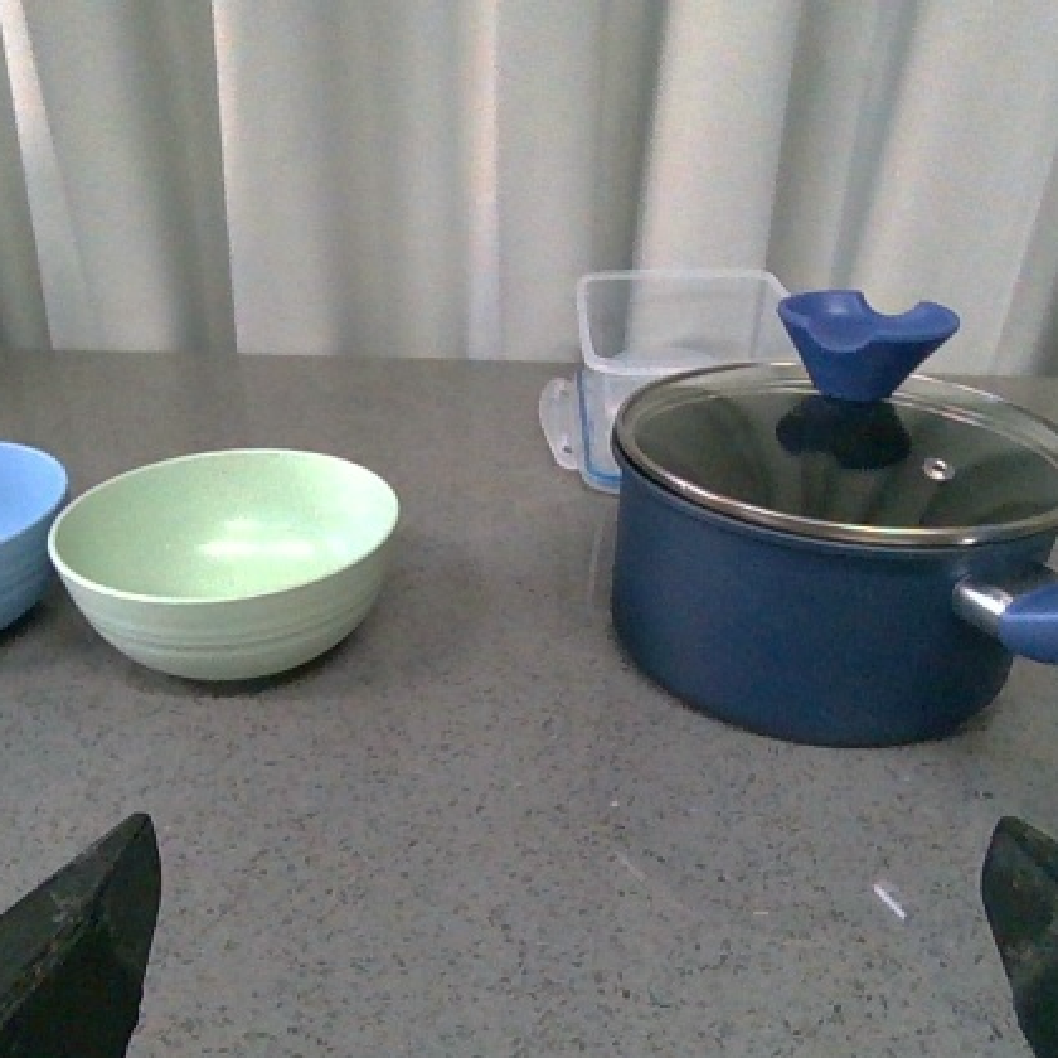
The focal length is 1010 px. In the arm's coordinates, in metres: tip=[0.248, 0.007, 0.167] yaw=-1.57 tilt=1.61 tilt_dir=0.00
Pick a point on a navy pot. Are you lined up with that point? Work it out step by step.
Navy pot: at (847, 568)
Where the gripper would land if lowered vertically: below the picture
Offset right in the picture ≈ 0.109 m
Offset up in the picture ≈ 0.209 m
Picture right, in the arm's axes = (cos(yaw), sin(yaw)) = (cos(-1.57), sin(-1.57)) = (0.001, -1.000)
Picture up, in the arm's axes = (-sin(yaw), cos(yaw)) = (1.000, 0.001)
Move = offset right · picture right + offset up · picture up = 0.109 · (0.001, -1.000) + 0.209 · (1.000, 0.001) = (0.209, -0.109) m
New position = tip + move = (0.248, 0.007) + (0.209, -0.109) = (0.457, -0.102) m
Length of the move = √(0.209² + (-0.109)²) = 0.236 m
Lined up (within 0.02 m)? 0.236 ≥ 0.02, so no
